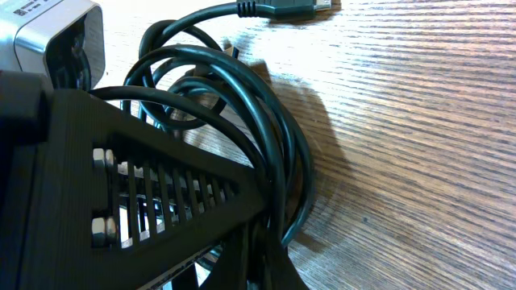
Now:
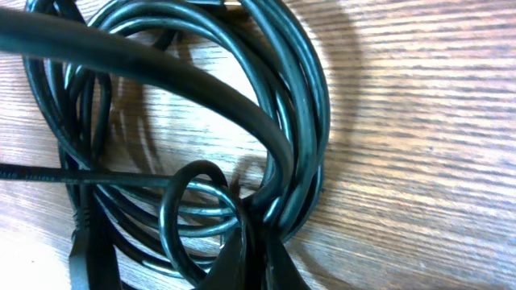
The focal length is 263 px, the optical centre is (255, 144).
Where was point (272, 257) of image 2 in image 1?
on the gripper
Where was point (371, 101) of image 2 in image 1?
[501, 166]
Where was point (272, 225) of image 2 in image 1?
on the gripper
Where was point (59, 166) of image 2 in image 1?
hidden
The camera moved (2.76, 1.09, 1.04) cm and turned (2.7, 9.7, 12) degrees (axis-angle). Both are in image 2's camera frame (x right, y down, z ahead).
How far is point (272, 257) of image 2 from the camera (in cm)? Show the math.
In image 1: it moves with the camera, so can't triangulate
Depth ≈ 6.8 cm
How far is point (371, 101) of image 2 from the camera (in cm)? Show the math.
In image 1: (501, 166)
Lens distortion: small
With the camera's turn undone = (501, 166) rotated by (-2.7, -9.7, -12) degrees = (429, 134)
Disparity in x = 429 − 371 = 58 px
Pixels from centre = 429 − 255 = 174 px
Depth = (focal length × move right − pixels from centre × move ahead) ÷ disparity = (263 × 2.76 − 174 × 1.04) ÷ 58 = (725.88 − 180.96) ÷ 58 = 544.92 ÷ 58 = 9.4 cm
